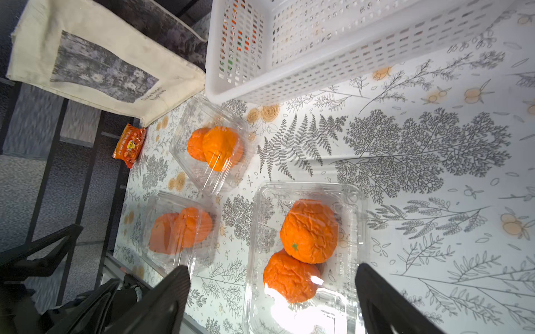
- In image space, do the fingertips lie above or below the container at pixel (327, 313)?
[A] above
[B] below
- [A]
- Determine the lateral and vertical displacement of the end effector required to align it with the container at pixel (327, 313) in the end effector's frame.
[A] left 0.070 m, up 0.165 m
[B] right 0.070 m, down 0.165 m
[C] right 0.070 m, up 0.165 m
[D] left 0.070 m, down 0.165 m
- [B]
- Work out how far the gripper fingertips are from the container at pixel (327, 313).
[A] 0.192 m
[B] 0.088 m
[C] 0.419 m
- [A]
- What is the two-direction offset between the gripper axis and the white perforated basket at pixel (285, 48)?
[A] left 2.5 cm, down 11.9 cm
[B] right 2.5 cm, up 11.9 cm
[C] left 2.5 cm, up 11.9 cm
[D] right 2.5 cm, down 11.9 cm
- [B]
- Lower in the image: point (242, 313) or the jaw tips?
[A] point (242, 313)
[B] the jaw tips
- [A]
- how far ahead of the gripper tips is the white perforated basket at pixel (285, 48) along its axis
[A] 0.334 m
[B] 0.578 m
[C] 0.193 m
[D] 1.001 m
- [A]
